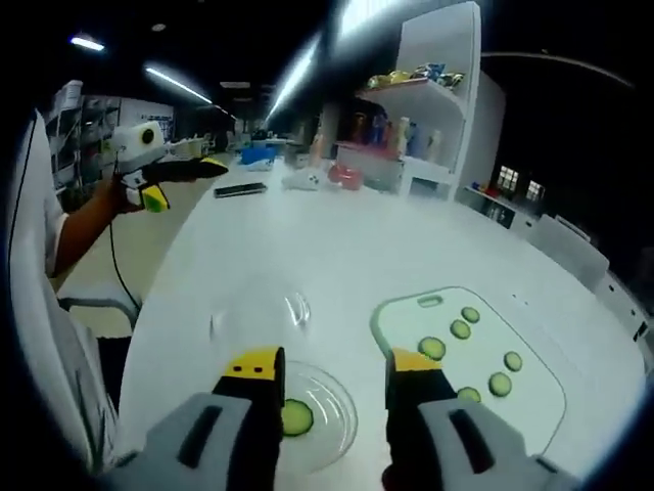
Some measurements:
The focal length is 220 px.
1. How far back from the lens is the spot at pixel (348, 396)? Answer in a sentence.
The photo places the spot at pixel (348, 396) at a depth of 5.9 inches.
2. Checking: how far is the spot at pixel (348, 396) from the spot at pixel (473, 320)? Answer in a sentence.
The actual distance between the spot at pixel (348, 396) and the spot at pixel (473, 320) is close to 7.7 inches.
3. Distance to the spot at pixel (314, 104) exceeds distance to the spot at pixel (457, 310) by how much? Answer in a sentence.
The depth of the spot at pixel (314, 104) exceeds that of the spot at pixel (457, 310) by 204.0 inches.
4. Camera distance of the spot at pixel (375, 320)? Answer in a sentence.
Seen from the camera, the spot at pixel (375, 320) lies at a depth of 9.1 inches.
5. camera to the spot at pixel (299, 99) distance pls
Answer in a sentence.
The spot at pixel (299, 99) sits 205.3 inches from the camera.
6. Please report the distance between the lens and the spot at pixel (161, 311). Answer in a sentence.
The depth of the spot at pixel (161, 311) is 7.1 inches.
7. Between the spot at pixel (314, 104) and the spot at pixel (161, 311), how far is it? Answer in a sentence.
The distance of the spot at pixel (161, 311) from the spot at pixel (314, 104) is about 268.5 inches.
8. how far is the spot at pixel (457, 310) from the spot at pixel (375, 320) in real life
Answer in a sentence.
Measured in 3D, the distance from the spot at pixel (375, 320) to the spot at pixel (457, 310) is 4.9 inches.
